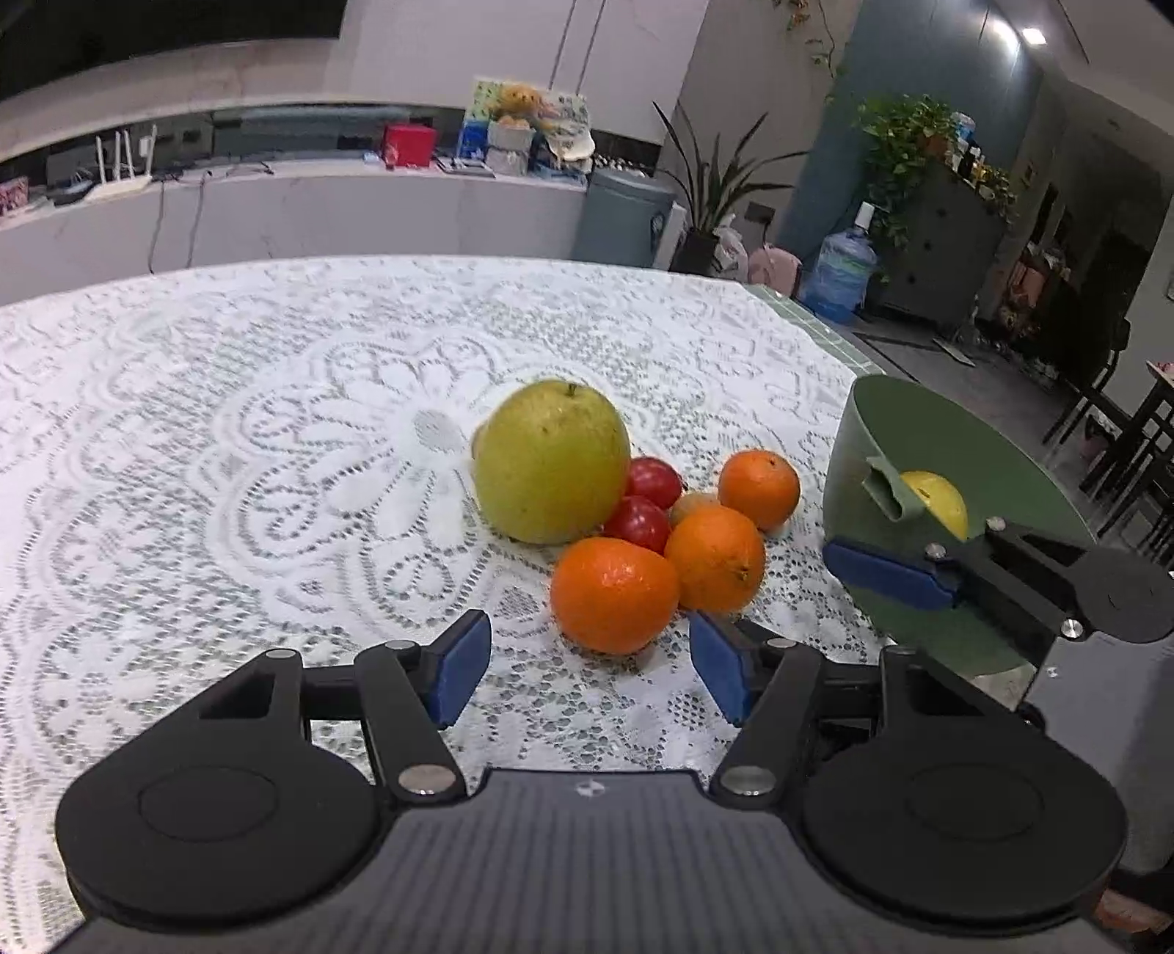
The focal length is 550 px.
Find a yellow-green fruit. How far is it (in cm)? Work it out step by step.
Location: (552, 452)
Edges: (546, 544), (555, 380)
Size in the image = sqrt((555 - 546)**2 + (544 - 380)**2) = 164 px
True size ~ 6.4 cm
Distance = focal length * true size / size in the image = 550 * 6.4 / 164 = 21.5 cm
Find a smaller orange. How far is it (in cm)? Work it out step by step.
Location: (760, 485)
Edges: (726, 463), (795, 509)
Size in the image = sqrt((795 - 726)**2 + (509 - 463)**2) = 83 px
True size ~ 4.3 cm
Distance = focal length * true size / size in the image = 550 * 4.3 / 83 = 28.5 cm
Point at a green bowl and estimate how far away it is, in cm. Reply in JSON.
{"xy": [894, 425], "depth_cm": 31.2}
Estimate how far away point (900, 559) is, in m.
0.168
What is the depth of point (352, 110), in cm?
123.3
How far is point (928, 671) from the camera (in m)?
0.082
